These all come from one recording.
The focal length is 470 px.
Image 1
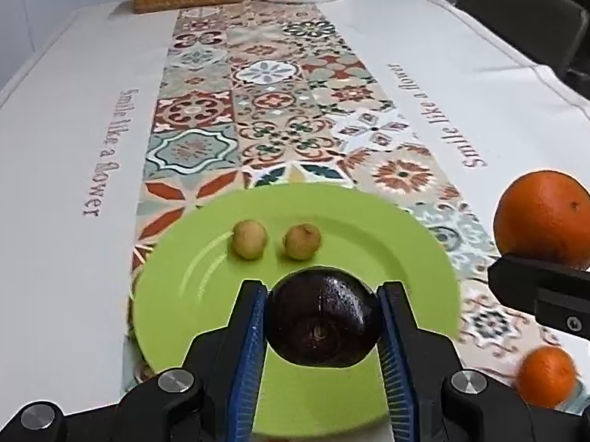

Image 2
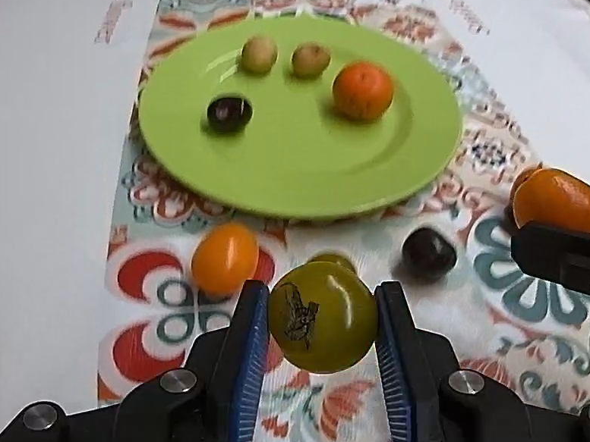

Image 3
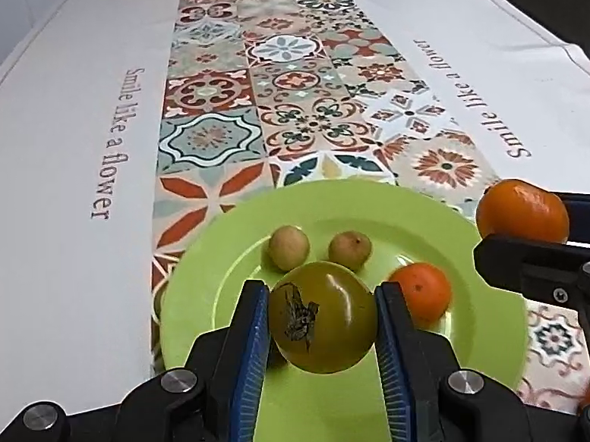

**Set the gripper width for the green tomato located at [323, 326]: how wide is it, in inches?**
1.0

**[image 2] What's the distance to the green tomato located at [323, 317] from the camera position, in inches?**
4.2

